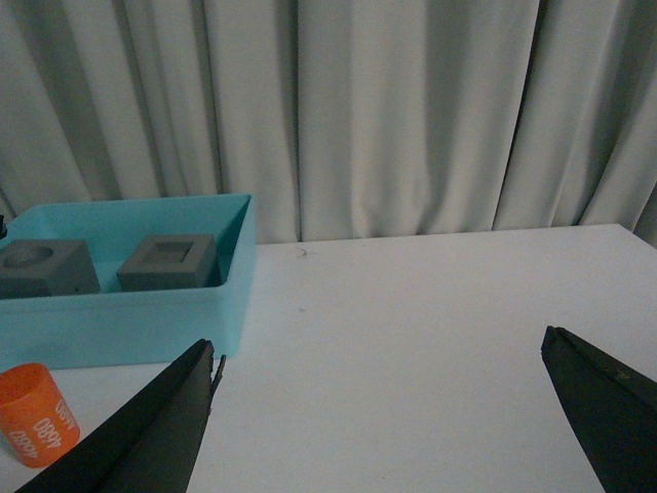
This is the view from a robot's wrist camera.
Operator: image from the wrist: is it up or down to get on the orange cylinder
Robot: down
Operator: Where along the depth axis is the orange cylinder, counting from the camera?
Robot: 33.5 cm
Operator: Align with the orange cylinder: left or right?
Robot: left
